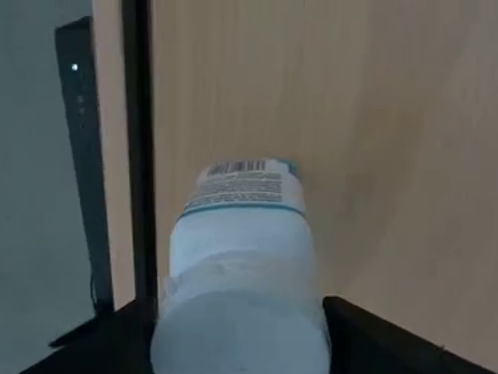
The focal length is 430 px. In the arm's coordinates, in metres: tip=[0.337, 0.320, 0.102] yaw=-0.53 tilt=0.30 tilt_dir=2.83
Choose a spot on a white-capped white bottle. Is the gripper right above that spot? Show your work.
White-capped white bottle: at (240, 320)
Going straight down, the gripper lands at: (247, 318)
Error right in the picture ~ 0.003 m
Error up in the picture ~ 0.013 m
Picture right, in the arm's axes = (cos(yaw), sin(yaw)) = (cos(-0.53), sin(-0.53)) = (0.863, -0.506)
Picture up, in the arm's axes = (-sin(yaw), cos(yaw)) = (0.506, 0.863)
Move = error right * picture right + error up * picture up = 0.003 * (0.863, -0.506) + 0.013 * (0.506, 0.863) = (0.009, 0.010) m
New position = tip + move = (0.337, 0.320) + (0.009, 0.010) = (0.346, 0.330) m
Length of the move = sqrt(0.009**2 + 0.010**2) = 0.013 m
Lined up (within 0.02 m)? 0.013 < 0.02, so yes
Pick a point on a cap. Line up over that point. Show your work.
Cap: at (180, 288)
Going straight down, the gripper lands at: (247, 318)
Error right in the picture ~ -0.011 m
Error up in the picture ~ 0.017 m
Picture right, in the arm's axes = (cos(yaw), sin(yaw)) = (cos(-0.53), sin(-0.53)) = (0.863, -0.506)
Picture up, in the arm's axes = (-sin(yaw), cos(yaw)) = (0.506, 0.863)
Move = error right * picture right + error up * picture up = -0.011 * (0.863, -0.506) + 0.017 * (0.506, 0.863) = (-0.001, 0.020) m
New position = tip + move = (0.337, 0.320) + (-0.001, 0.020) = (0.336, 0.340) m
Length of the move = sqrt((-0.001)**2 + 0.020**2) = 0.02002 m
Already lined up (within 0.02 m)? 0.02002 >= 0.02, so no
